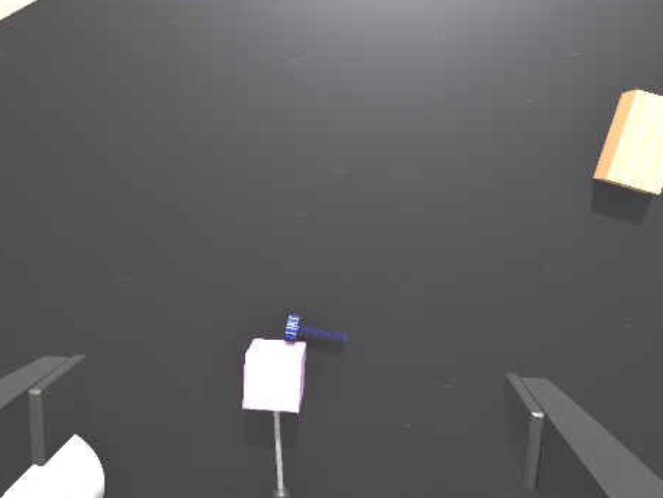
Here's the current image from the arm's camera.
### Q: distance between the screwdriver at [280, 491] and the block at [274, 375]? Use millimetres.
About 107 millimeters apart.

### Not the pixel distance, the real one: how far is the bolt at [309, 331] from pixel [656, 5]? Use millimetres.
Straight line: 328 millimeters.

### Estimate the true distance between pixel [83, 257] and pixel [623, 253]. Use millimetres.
Roughly 394 millimeters.

